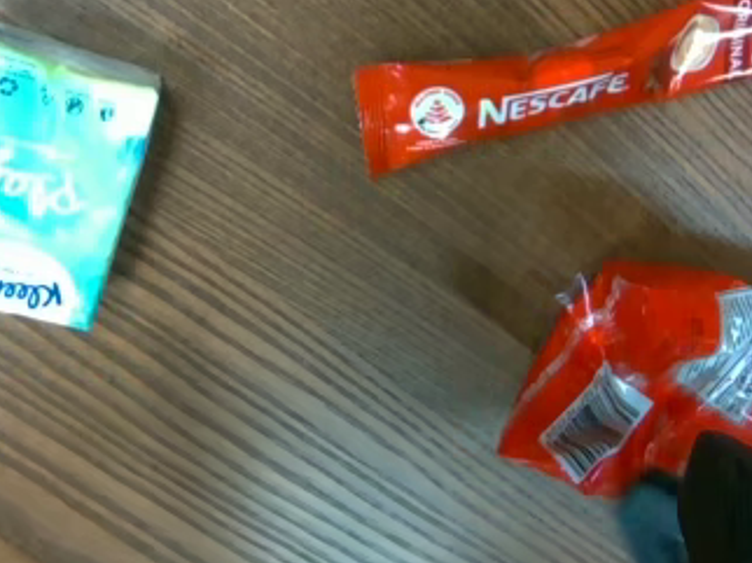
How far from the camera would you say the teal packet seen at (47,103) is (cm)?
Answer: 18.7 centimetres.
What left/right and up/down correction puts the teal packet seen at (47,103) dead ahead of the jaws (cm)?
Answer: Left: 6.3 centimetres, up: 1.3 centimetres.
